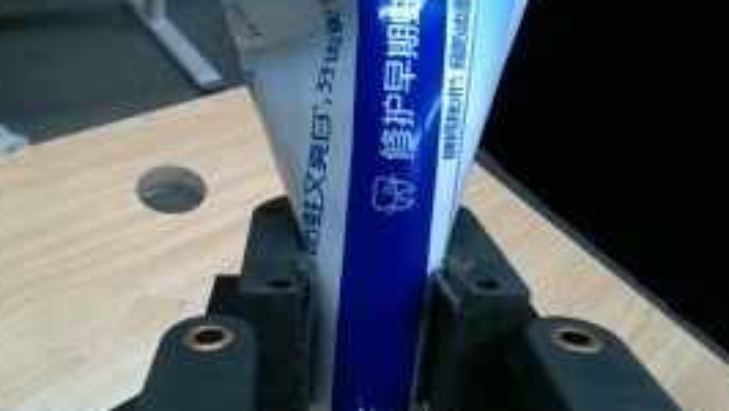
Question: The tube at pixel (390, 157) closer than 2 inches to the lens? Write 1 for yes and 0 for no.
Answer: 0

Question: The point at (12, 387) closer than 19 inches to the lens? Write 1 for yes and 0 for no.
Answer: 1

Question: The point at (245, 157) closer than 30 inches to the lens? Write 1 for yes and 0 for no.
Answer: 1

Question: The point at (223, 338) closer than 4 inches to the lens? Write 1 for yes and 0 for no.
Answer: 1

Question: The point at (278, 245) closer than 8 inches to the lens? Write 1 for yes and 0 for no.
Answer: 1

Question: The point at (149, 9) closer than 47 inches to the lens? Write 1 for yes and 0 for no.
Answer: 0

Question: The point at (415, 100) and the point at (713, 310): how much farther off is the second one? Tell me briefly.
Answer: 23.3 inches behind.

